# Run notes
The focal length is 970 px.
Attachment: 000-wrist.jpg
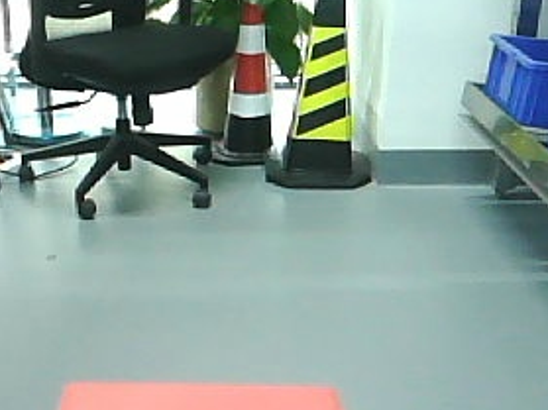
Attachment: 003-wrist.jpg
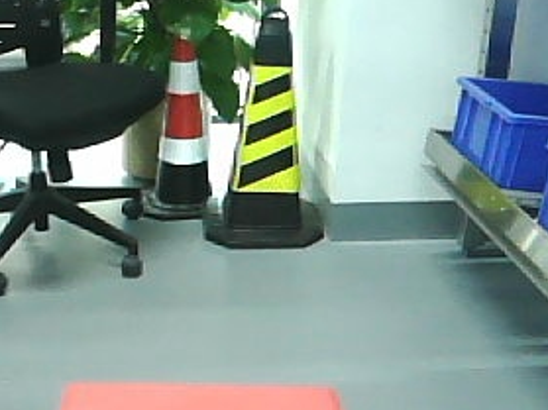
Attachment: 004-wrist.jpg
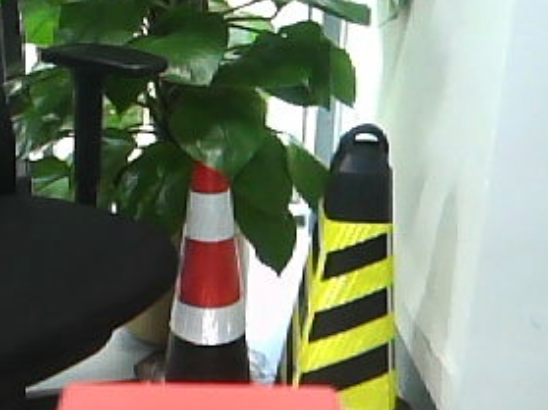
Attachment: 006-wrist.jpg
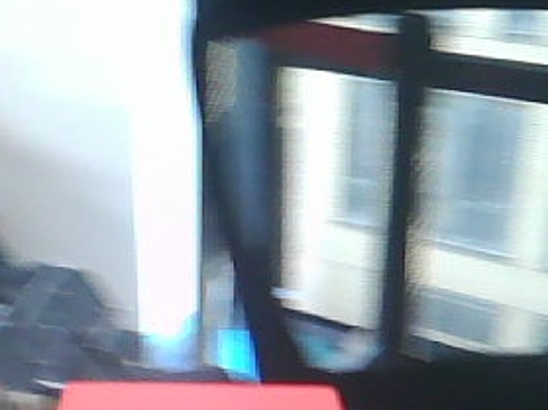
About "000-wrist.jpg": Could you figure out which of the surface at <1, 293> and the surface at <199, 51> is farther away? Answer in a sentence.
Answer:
That would be the surface at <199, 51>.
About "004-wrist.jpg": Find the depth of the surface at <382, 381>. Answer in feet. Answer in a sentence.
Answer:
It's about 5.5 feet away.
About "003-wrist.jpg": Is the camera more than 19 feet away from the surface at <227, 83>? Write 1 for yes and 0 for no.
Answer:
0
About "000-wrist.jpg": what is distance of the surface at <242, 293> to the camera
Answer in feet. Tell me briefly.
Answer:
7.9 feet.
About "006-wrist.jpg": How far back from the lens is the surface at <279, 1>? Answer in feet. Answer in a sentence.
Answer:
I'd estimate 2.7 feet.
